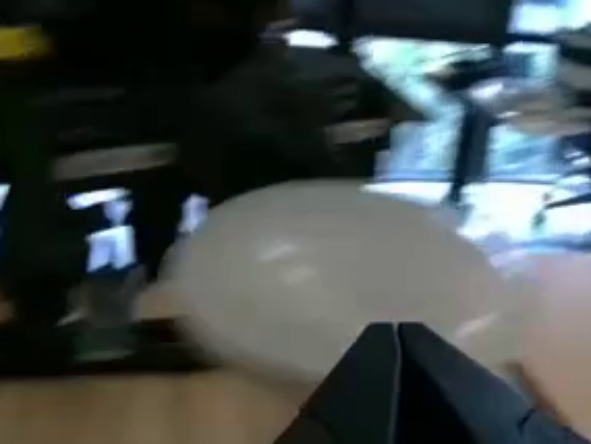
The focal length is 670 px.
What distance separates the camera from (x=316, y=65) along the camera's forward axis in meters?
0.34

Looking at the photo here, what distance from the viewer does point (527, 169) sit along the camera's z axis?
3.21 metres

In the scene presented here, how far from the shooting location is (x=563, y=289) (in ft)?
3.05

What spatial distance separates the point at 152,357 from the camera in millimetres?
657

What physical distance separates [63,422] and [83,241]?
0.523 feet

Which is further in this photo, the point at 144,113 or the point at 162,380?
the point at 162,380

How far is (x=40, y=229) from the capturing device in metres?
0.58

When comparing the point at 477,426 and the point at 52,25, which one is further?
the point at 52,25

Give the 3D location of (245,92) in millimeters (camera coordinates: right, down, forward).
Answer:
(-21, -57, 299)

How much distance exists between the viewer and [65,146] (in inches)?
10.50

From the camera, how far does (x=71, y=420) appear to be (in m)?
0.59

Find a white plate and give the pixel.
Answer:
(322, 276)

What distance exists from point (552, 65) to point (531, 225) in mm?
911

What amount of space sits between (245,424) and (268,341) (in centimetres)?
47.2

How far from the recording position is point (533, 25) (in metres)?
3.21

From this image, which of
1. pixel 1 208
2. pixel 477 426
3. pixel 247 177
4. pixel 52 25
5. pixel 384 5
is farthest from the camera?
pixel 384 5

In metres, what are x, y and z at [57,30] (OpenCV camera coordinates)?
(-0.125, -0.101, 0.364)

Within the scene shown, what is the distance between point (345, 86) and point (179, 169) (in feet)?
0.33
